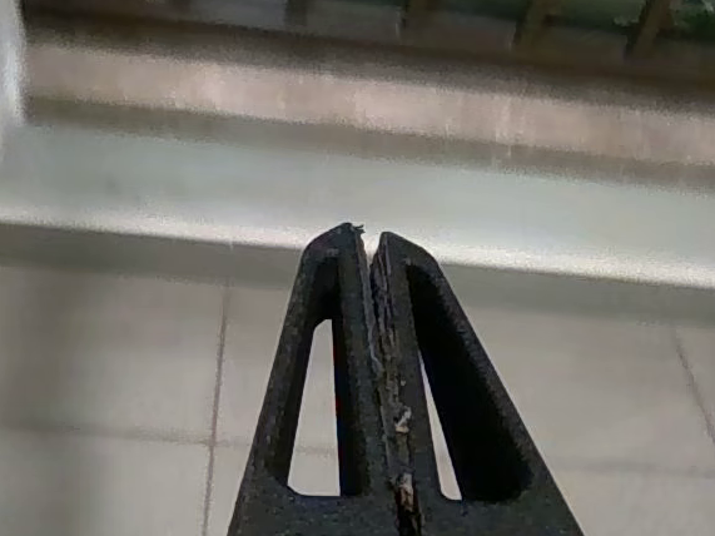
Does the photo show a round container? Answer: No.
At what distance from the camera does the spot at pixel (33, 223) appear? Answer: It's roughly 0.948 m from the lens.
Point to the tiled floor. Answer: (639, 535)
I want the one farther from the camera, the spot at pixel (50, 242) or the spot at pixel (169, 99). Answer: It would be the spot at pixel (50, 242).
